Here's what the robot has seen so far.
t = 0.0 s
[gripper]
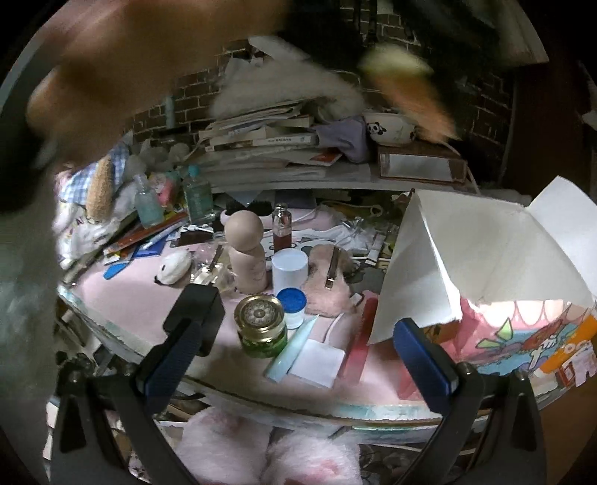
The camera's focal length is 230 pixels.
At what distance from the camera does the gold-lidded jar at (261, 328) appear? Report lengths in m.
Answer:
0.179 meters
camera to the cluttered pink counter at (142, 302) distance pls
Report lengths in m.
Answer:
0.246 meters
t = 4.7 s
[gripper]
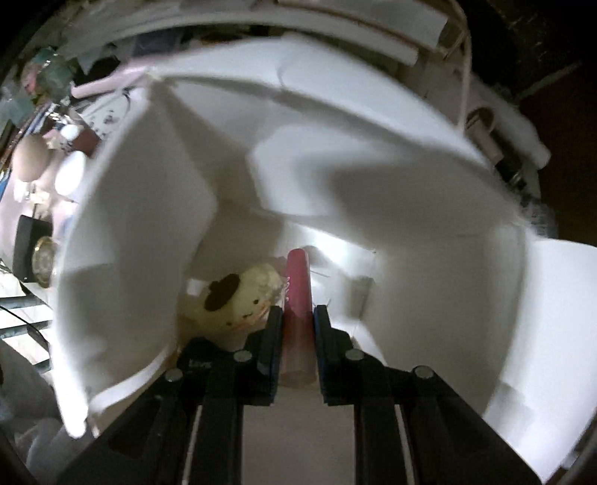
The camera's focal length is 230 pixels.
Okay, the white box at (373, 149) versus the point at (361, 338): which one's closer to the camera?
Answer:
The white box at (373, 149)
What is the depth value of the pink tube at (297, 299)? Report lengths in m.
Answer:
0.127 meters
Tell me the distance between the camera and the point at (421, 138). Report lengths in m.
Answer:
0.052 meters
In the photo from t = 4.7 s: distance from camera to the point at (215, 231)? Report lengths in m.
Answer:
0.174 meters
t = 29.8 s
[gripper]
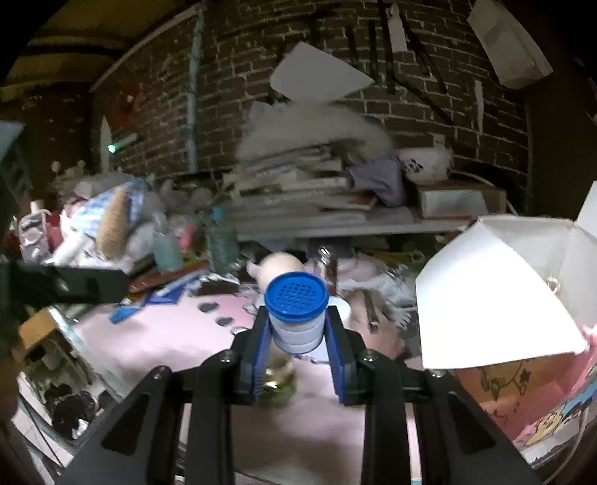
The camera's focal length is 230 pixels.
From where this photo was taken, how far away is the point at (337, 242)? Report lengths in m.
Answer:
0.388 meters
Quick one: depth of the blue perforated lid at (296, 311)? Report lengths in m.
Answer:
0.093 meters
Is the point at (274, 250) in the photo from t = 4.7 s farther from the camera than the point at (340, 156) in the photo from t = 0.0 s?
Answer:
No
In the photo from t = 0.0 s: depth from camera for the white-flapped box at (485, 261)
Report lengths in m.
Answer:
0.207 meters
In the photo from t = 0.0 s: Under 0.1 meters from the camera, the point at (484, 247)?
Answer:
No
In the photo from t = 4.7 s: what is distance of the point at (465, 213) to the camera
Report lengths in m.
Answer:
0.075 meters
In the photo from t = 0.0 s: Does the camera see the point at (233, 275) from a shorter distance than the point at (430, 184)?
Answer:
Yes
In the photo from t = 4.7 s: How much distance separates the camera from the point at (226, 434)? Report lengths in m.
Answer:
0.043 meters
